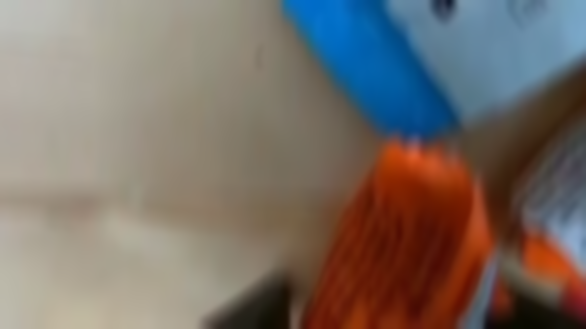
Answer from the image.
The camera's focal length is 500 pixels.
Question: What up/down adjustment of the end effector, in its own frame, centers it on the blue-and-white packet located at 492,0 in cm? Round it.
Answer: up 6

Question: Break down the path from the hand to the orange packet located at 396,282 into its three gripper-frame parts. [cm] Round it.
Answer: left 0, then up 2, then back 2

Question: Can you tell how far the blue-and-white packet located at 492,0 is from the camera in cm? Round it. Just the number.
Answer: 6

